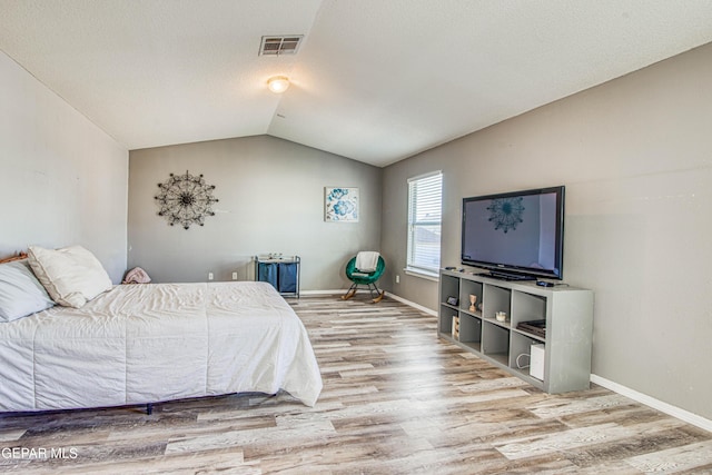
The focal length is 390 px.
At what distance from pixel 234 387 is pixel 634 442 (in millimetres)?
2311

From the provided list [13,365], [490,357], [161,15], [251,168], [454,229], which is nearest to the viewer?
[13,365]

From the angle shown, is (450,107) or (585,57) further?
(450,107)

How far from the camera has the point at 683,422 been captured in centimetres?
240

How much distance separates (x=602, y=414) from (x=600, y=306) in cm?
80

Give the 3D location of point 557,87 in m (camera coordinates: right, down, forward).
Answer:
(1.59, -1.19, 3.10)

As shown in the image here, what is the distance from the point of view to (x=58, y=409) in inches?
91.1

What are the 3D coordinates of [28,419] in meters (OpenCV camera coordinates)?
(-1.89, 1.05, 2.27)

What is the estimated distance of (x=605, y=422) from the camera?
2.40 meters

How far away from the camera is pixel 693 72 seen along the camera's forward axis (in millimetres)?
2406

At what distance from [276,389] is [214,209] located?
4.49m

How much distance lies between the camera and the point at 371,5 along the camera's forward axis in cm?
258

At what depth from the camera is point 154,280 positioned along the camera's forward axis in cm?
605

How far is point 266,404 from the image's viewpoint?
256 cm

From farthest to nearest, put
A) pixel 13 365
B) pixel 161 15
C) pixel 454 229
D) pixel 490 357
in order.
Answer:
pixel 454 229
pixel 490 357
pixel 161 15
pixel 13 365

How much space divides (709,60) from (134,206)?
21.7 feet

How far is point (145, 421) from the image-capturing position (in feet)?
7.56

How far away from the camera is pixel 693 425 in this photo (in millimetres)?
2355

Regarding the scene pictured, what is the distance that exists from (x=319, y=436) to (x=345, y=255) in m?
4.87

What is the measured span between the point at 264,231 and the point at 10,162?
12.8 feet

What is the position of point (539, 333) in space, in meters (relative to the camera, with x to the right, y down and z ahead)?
(1.39, 0.72, 2.97)

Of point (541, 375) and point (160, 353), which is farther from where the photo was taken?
point (541, 375)

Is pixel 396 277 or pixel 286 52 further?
pixel 396 277
